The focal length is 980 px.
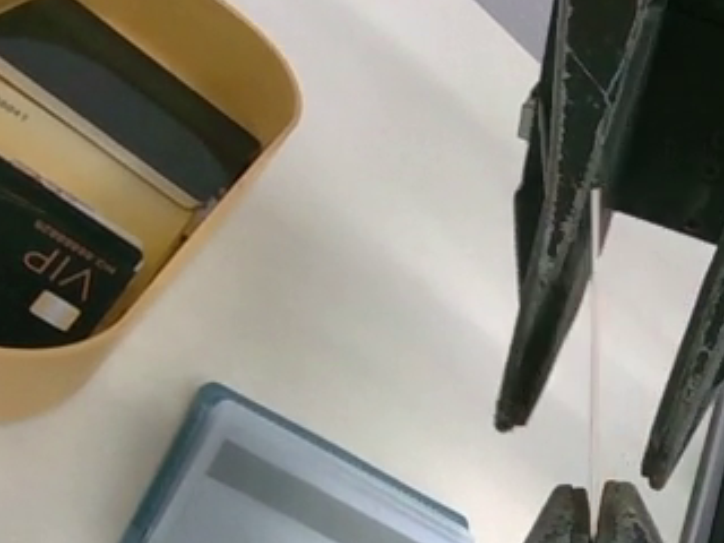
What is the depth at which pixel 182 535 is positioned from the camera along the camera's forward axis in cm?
28.0

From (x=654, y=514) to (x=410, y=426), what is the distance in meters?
0.131

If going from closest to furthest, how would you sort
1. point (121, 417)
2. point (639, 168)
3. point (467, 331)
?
point (639, 168) → point (121, 417) → point (467, 331)

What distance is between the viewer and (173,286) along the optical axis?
0.357 metres

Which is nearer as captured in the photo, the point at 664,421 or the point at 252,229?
the point at 664,421

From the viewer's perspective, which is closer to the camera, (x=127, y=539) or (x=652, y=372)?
(x=127, y=539)

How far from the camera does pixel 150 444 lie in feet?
1.031

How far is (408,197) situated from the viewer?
1.499 ft

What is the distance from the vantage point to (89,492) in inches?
11.60

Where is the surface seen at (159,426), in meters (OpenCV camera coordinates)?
(-0.060, 0.048, 0.320)

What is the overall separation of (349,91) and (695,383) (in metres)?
0.345

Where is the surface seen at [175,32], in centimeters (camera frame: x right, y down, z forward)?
(-6.5, -8.6, 39.9)

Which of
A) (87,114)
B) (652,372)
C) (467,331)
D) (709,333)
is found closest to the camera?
(709,333)

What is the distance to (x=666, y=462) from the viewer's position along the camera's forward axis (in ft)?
0.523

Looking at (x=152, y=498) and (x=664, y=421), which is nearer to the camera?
(x=664, y=421)

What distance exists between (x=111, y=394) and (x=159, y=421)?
1.6cm

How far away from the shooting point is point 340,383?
36.8 cm

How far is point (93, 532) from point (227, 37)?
19.3 cm

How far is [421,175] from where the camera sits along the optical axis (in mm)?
474

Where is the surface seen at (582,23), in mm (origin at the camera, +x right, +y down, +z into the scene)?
(39, -44, 176)

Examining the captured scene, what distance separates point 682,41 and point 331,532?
0.180 metres

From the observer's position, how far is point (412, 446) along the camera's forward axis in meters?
0.367

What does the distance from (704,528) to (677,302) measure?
15.4cm
